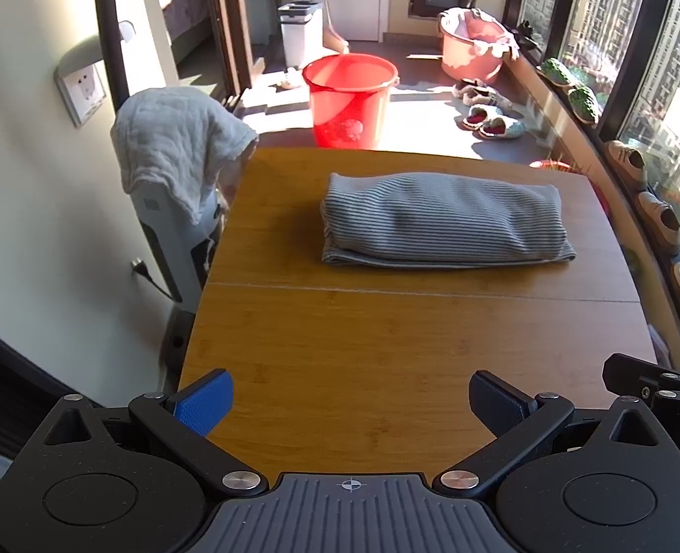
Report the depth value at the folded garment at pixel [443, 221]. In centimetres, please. 40 cm.
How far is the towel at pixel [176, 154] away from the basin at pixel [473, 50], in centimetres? 177 cm.
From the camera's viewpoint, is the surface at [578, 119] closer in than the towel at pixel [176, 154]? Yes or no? No.
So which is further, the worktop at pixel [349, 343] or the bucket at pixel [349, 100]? The bucket.
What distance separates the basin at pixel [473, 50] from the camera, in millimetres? 1560 mm.
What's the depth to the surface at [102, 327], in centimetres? 59 cm.
